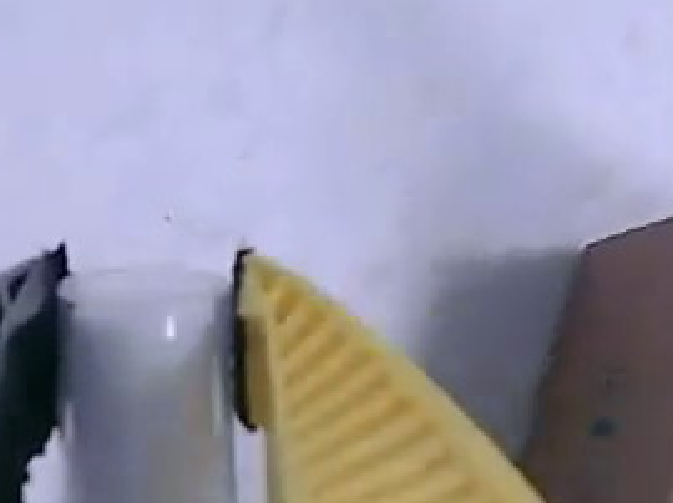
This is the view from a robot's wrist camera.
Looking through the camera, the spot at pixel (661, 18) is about 0.303 meters away.
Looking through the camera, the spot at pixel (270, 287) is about 0.132 meters away.
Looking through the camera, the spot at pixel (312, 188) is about 0.254 meters away.
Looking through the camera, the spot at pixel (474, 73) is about 0.276 meters away.
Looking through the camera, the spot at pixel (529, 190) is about 0.275 meters away.
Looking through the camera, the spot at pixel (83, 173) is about 0.234 meters away.
